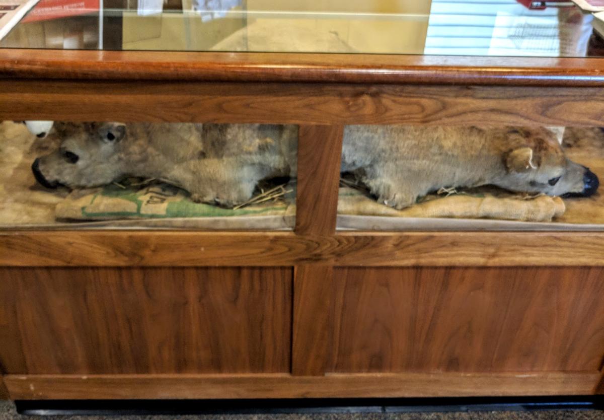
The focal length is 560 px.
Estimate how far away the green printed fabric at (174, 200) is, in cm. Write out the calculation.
Edges: (56, 204), (294, 197)
Actual size ≈ 39.4 cm
Size in pixels = √((294 - 56)² + (204 - 197)²) = 238 px
Distance = focal length · actual size / size in pixels = 560 · 39.4 / 238 = 92.7 cm
